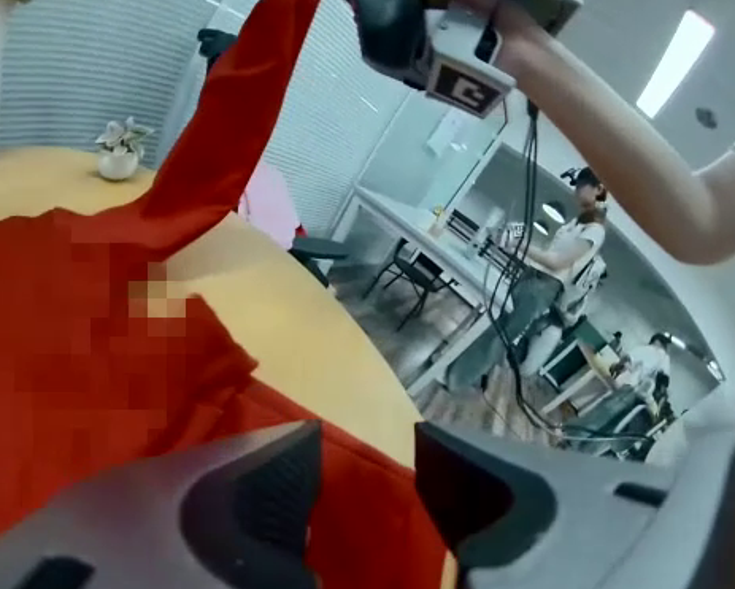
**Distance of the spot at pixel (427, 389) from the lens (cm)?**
144.2 centimeters

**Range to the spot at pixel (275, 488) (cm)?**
6.6 centimeters

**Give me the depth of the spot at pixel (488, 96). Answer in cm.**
13.4 centimeters

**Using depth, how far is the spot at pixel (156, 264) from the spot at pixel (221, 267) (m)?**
0.067 meters

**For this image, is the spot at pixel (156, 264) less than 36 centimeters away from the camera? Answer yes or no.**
yes

